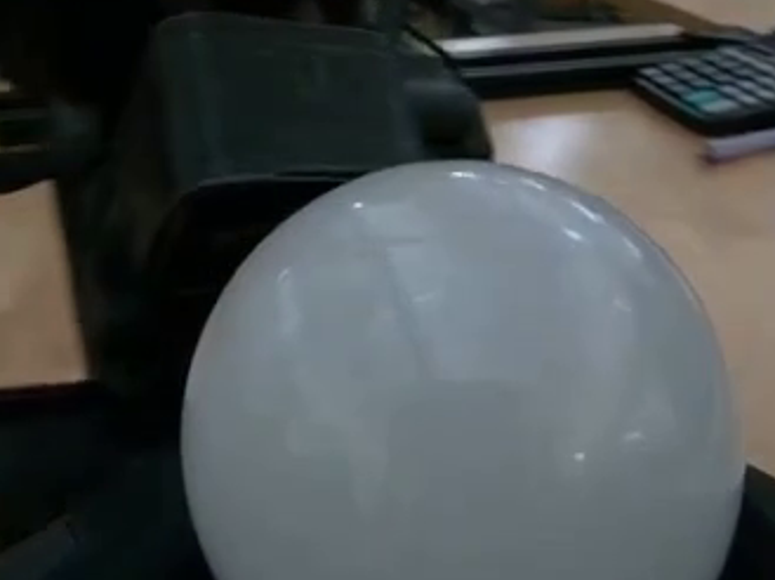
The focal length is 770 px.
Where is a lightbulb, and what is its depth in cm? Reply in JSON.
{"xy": [460, 456], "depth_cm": 6.4}
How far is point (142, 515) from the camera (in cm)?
7.6
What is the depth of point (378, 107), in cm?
13.1
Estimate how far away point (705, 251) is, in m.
0.393
